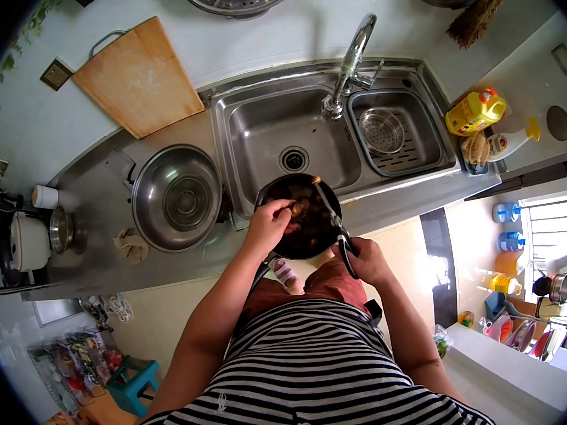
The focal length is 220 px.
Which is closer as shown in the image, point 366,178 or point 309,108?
point 366,178

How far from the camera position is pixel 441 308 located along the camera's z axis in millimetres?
1249

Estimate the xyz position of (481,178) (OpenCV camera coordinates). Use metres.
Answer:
(0.760, -0.133, 0.574)

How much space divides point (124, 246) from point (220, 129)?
17.79 inches

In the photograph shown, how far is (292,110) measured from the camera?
0.746m

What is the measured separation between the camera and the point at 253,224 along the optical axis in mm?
385

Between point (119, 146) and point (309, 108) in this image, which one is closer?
point (119, 146)

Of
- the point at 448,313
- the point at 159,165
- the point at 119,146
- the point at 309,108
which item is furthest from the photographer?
the point at 448,313

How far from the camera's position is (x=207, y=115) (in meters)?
0.592

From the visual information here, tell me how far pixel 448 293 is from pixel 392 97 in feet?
4.893

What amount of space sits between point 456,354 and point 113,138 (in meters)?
2.125

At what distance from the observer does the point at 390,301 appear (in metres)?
0.334

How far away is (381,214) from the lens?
0.559 metres

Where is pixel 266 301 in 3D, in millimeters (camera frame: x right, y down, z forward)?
(-42, 205, 477)

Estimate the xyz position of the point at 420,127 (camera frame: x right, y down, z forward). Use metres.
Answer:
(0.507, -0.322, 0.654)

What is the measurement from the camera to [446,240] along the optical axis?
1.263 m

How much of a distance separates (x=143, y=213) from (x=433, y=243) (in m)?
1.640

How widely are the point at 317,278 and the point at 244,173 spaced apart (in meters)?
0.431

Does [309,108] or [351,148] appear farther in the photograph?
[309,108]

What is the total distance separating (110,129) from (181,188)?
365 mm

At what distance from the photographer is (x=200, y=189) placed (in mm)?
562

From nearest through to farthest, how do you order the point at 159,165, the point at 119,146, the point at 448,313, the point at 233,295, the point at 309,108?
the point at 233,295 → the point at 159,165 → the point at 119,146 → the point at 309,108 → the point at 448,313

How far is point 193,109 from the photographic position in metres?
0.567
